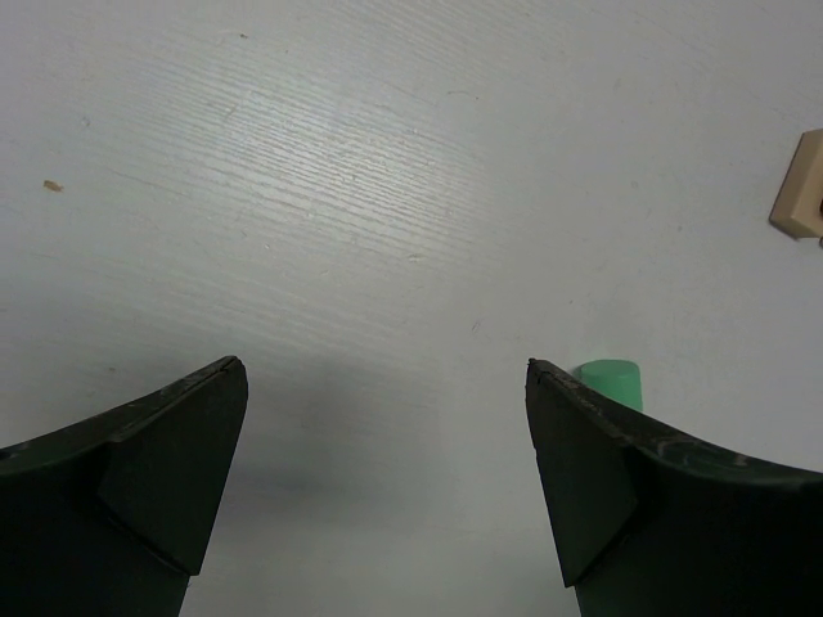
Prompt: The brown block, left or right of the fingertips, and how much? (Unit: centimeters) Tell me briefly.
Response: From here, 23.9 centimetres right.

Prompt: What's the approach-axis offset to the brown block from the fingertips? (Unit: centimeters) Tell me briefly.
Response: Roughly 15.5 centimetres ahead of the tips.

